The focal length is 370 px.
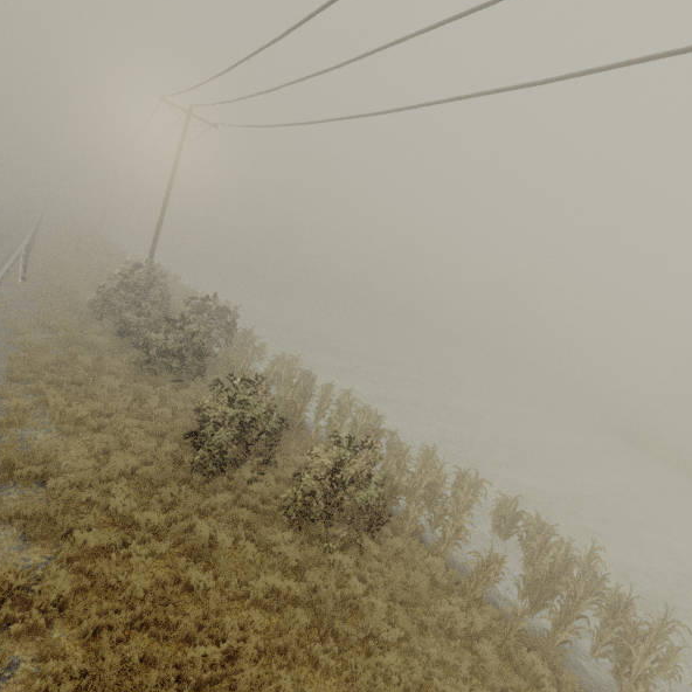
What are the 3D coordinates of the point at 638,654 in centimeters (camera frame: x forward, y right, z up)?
(828, 656, -690)

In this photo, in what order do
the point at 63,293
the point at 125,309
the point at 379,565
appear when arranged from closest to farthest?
the point at 379,565 → the point at 125,309 → the point at 63,293

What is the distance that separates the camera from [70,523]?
7773 mm

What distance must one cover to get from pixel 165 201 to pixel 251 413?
626 inches

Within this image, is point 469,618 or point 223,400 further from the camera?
point 223,400

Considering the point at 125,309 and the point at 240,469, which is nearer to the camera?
the point at 240,469

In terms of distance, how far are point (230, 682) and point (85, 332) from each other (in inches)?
654

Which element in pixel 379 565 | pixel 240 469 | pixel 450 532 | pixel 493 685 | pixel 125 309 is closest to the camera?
pixel 493 685

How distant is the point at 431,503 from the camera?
13.3 m

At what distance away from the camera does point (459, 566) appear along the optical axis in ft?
36.4

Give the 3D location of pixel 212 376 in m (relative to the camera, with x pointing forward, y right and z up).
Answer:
(17.04, -6.07, -1.42)

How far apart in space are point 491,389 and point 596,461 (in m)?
13.7

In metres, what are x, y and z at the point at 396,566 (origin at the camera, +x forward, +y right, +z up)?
(9.83, 1.35, -5.82)

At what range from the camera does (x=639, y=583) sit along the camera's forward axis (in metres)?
13.7

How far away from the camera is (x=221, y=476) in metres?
10.5

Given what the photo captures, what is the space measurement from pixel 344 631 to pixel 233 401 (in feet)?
22.0

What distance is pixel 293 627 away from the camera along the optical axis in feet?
23.0

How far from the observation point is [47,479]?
28.9 ft

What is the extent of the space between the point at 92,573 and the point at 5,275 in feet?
75.0

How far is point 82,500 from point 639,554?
2066cm

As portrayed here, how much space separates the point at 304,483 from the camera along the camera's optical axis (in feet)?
33.2

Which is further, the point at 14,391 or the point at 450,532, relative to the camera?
the point at 14,391
